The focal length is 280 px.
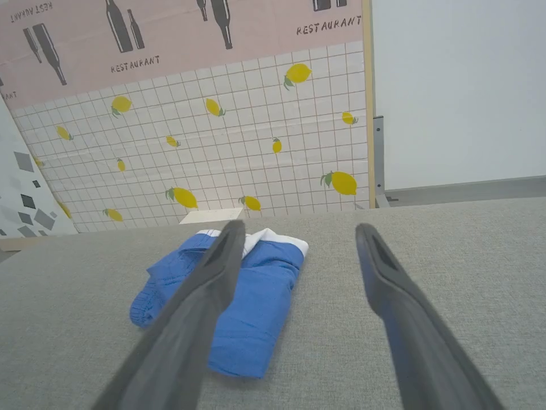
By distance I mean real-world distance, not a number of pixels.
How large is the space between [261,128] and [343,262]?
0.669 m

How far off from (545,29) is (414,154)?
1.710 feet

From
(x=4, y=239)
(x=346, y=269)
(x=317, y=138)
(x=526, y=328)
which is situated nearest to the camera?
(x=526, y=328)

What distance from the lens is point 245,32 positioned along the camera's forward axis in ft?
2.568

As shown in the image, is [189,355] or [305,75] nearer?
[189,355]

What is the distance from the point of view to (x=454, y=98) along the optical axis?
90.0 cm

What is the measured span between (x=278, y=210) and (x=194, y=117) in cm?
42.2

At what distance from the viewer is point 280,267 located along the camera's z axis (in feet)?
0.938

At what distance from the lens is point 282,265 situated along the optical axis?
0.294m

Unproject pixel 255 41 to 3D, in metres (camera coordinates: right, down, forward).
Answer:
(-0.048, -0.463, 0.788)

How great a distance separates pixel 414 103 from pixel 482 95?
219mm

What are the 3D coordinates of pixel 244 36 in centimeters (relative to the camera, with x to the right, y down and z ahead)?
(-7.8, -47.5, 78.8)

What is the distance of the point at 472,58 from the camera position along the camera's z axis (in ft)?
2.754

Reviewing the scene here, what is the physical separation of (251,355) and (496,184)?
1183mm

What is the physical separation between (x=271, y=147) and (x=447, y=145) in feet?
2.099

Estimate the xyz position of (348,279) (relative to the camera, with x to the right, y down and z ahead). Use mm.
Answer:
(80, 78, 290)

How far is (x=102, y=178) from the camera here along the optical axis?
3.650 feet

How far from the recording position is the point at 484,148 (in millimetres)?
950

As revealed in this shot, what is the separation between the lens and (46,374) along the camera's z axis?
0.864 ft

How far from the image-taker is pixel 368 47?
738mm

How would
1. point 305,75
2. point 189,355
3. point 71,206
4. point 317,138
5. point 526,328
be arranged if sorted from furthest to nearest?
point 71,206 > point 317,138 > point 305,75 > point 526,328 > point 189,355

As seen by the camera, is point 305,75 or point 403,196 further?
point 403,196

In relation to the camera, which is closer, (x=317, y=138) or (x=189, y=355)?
(x=189, y=355)
